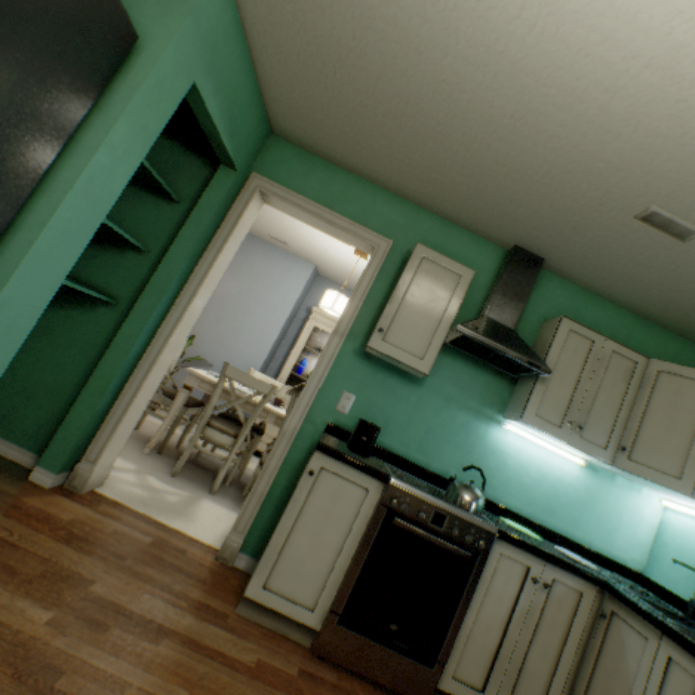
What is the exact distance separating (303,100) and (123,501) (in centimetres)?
261

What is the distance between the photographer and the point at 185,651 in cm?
203

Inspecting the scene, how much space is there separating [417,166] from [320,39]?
879 millimetres

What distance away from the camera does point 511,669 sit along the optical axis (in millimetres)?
2359

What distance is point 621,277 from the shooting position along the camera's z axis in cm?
271

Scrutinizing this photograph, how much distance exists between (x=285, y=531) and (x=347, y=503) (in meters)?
0.32

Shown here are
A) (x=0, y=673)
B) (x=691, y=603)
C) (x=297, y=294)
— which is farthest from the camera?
(x=297, y=294)

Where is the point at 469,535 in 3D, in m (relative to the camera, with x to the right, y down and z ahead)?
(0.61, 0.92, 2.37)

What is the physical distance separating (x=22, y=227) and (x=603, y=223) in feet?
8.29

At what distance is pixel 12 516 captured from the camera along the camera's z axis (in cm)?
242

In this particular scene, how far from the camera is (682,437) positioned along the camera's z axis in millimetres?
2498

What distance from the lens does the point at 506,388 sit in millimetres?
3039

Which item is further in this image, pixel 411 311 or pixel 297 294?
pixel 297 294

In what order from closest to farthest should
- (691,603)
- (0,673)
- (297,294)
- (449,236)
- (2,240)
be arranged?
(0,673) → (2,240) → (691,603) → (449,236) → (297,294)

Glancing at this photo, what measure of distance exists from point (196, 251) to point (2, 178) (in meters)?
1.45

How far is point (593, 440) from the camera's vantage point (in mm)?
2703

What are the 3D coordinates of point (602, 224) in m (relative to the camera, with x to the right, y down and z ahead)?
(1.33, -0.64, 2.30)

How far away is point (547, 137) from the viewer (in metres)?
1.90

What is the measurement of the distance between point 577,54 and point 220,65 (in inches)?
64.0

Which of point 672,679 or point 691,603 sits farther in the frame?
point 691,603

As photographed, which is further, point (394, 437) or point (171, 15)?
point (394, 437)

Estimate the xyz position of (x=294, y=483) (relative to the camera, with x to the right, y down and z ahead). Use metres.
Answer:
(-0.30, 0.81, 2.99)

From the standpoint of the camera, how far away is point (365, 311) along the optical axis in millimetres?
3084
